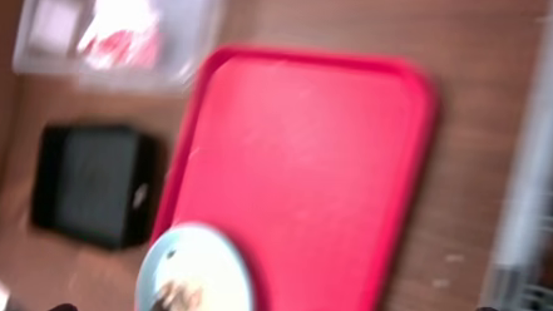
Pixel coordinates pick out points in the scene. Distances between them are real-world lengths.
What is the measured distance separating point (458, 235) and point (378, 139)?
11.2 cm

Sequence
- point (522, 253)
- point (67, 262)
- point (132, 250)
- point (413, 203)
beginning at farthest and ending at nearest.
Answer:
point (67, 262), point (132, 250), point (413, 203), point (522, 253)

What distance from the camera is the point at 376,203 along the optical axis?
38.1cm

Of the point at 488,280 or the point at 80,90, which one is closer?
the point at 488,280

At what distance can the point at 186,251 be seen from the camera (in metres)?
0.50

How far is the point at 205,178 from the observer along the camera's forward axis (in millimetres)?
513

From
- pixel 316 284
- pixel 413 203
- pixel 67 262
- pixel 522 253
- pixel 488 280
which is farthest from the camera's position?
pixel 67 262

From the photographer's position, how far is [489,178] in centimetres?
33.4

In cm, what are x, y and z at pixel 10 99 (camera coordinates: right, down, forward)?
(-55.1, -11.5, 84.4)

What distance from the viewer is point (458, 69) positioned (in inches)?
14.35

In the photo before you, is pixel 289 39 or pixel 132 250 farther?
pixel 132 250

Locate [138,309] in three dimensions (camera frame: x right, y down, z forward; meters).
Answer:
(-0.181, 0.202, 0.521)

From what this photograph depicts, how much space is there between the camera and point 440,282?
34.1cm

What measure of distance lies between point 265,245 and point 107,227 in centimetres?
29.7

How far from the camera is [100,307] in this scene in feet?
1.94

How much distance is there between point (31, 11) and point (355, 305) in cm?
64.4

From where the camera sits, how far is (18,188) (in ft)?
2.60

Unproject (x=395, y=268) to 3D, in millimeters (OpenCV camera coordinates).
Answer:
(108, 103, 364)

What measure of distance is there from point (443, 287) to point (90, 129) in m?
0.58

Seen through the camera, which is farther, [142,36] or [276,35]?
[142,36]

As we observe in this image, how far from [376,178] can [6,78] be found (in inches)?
31.89

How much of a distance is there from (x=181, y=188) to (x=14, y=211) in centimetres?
47.1

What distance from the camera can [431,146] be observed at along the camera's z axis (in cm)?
36.5
